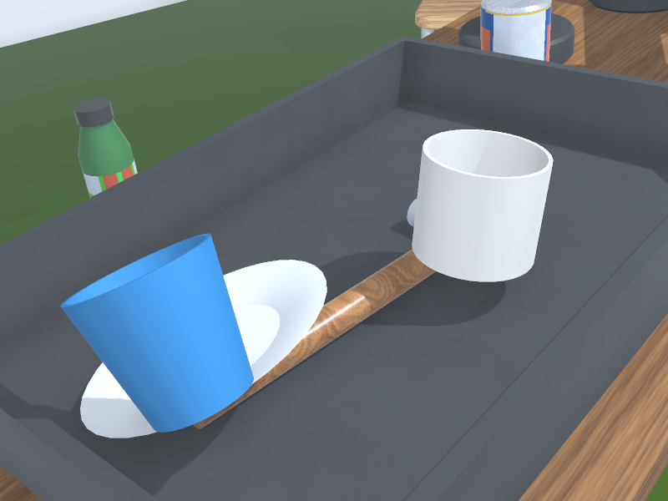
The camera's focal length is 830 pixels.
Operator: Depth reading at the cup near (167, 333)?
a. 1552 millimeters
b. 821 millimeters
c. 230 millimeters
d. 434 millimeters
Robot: d
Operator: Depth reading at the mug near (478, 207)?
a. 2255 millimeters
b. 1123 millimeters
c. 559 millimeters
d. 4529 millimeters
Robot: c
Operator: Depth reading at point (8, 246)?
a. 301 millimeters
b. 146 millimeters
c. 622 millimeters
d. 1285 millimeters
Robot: c
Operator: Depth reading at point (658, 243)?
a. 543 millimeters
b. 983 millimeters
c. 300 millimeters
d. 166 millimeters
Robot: a
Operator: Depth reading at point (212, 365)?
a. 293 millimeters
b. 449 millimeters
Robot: b
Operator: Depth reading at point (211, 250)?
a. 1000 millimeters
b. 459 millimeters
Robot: b
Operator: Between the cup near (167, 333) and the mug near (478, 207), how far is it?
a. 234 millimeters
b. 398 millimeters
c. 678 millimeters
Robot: a
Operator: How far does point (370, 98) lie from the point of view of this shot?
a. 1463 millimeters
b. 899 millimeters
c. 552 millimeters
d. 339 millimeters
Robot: b
